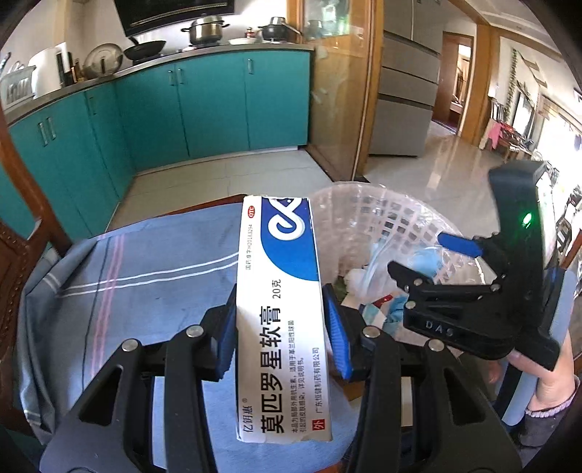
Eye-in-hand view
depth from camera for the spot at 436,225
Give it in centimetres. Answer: 29.4 centimetres, roughly.
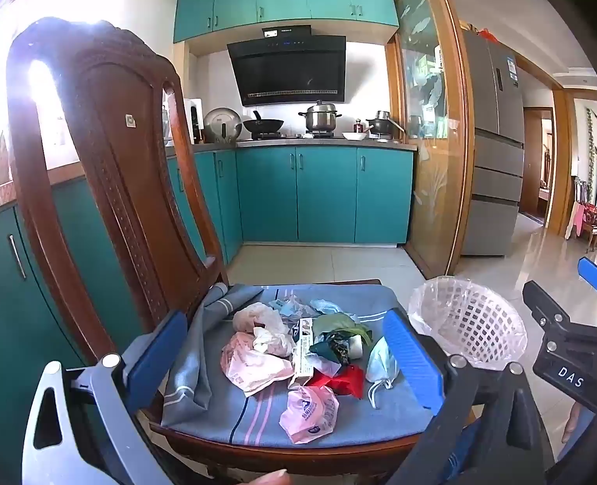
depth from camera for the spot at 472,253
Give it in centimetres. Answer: 156.6 centimetres, roughly.
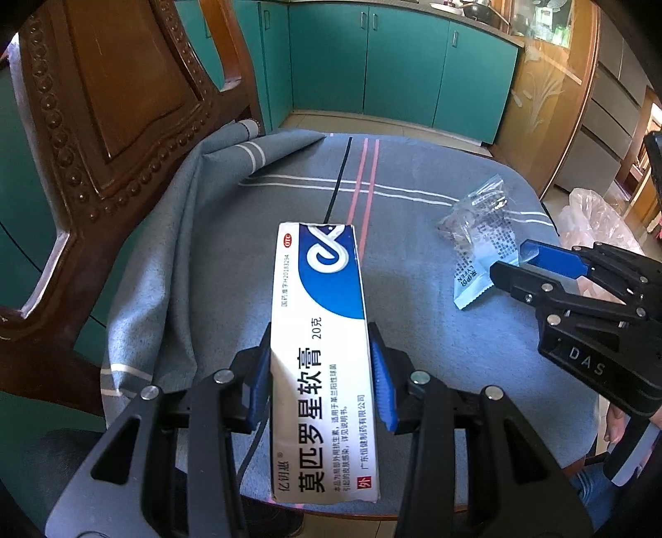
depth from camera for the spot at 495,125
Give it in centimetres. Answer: 109.7 centimetres, roughly.
